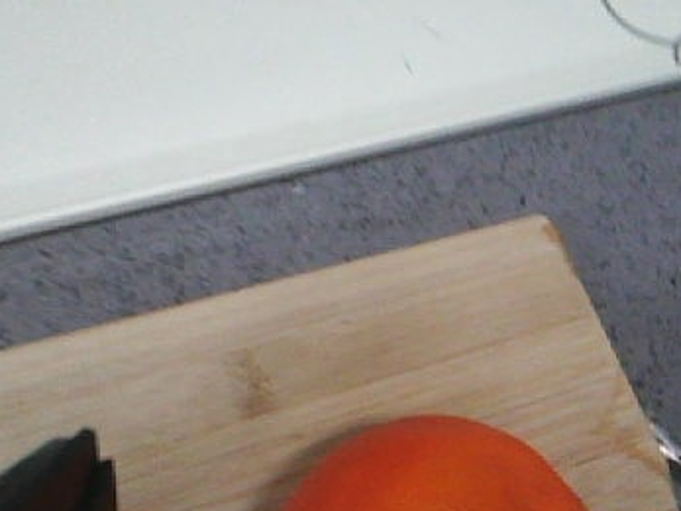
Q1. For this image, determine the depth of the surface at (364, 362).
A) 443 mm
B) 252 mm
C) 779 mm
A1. B

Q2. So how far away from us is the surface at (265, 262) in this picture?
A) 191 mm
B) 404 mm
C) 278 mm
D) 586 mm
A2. C

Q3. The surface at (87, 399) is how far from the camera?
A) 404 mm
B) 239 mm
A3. B

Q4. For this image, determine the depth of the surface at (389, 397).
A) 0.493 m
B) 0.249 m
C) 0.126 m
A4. B

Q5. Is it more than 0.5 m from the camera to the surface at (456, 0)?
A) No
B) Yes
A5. A

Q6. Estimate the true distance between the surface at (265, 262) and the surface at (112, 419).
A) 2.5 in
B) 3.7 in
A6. A

